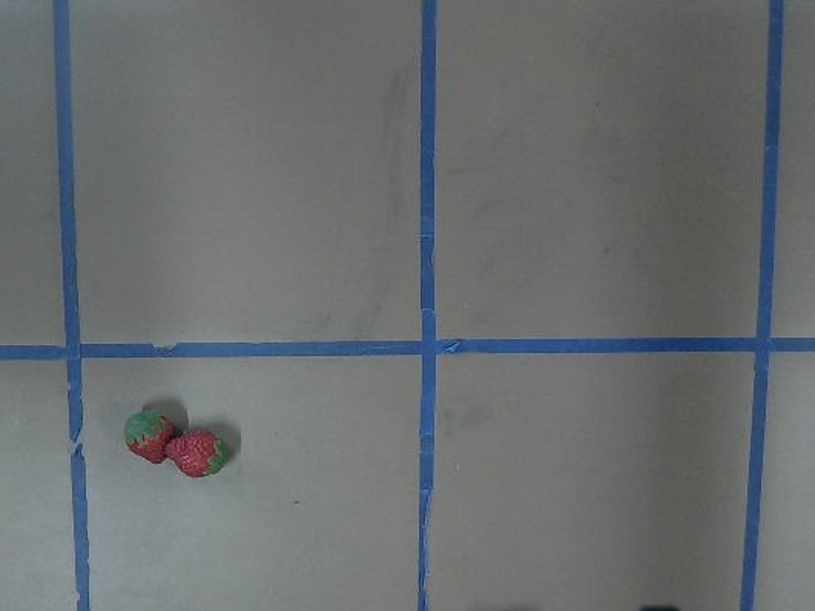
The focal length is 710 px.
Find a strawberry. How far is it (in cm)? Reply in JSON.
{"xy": [151, 430], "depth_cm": 46.6}
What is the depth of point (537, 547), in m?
0.511
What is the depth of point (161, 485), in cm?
49.8
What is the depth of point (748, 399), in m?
0.503
